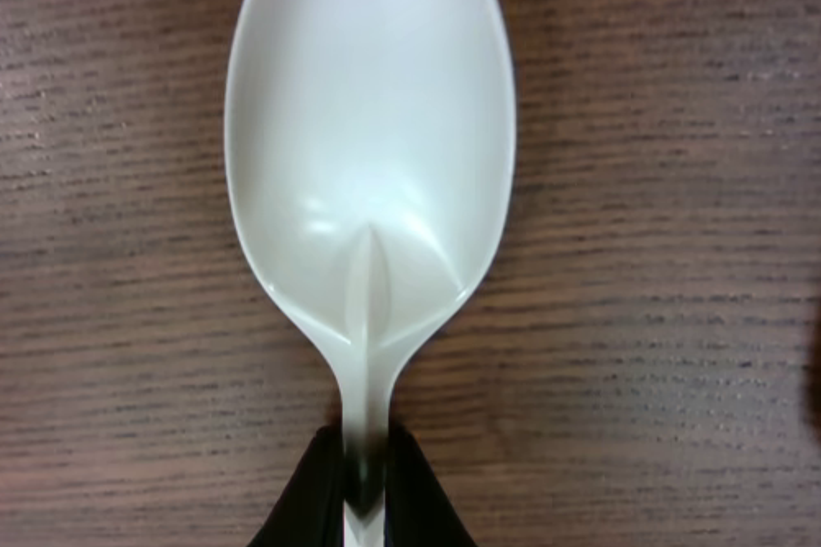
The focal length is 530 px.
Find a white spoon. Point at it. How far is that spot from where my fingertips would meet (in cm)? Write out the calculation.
Where the fingertips would meet: at (362, 453), depth ≈ 9.5 cm
White spoon: at (371, 122), depth ≈ 7.5 cm
Ahead = object depth − fingertip depth = 7.5 − 9.5 = -2.0 cm
Right of the fingertips ≈ 0.1 cm
Down from the fingertips ≈ -5.4 cm
Distance = √(ahead² + right² + down²) = √((-2.0)² + 0.1² + (-5.4)²) = 5.8 cm
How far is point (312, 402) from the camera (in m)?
0.095
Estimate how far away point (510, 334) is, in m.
0.088
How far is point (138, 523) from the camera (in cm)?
10.7
